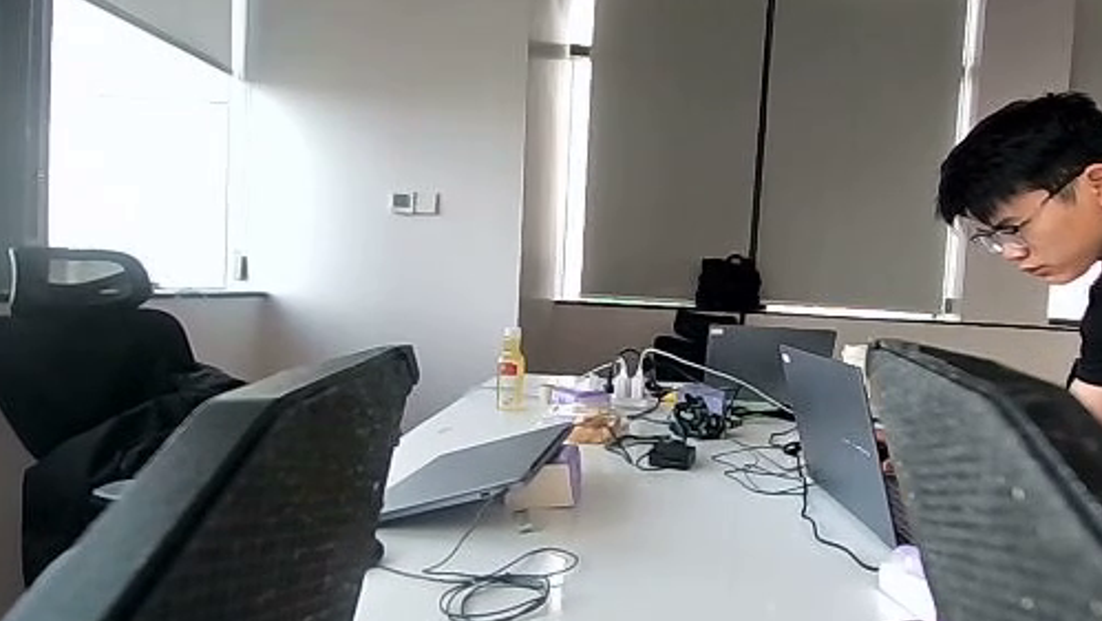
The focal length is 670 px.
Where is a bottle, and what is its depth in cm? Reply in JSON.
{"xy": [513, 363], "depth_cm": 153.8}
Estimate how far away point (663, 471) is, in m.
1.134
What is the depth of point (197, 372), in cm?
157.6
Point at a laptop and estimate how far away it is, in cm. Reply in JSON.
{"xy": [827, 385], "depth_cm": 95.8}
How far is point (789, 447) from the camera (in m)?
1.339
